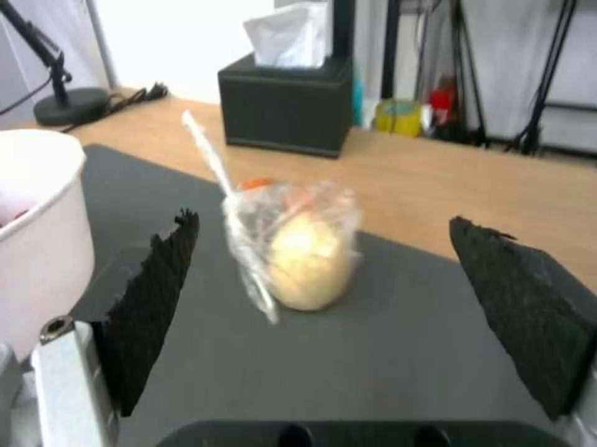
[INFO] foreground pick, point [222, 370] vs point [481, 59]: Point [222, 370]
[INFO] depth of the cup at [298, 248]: 25 centimetres
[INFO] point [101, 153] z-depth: 54 centimetres
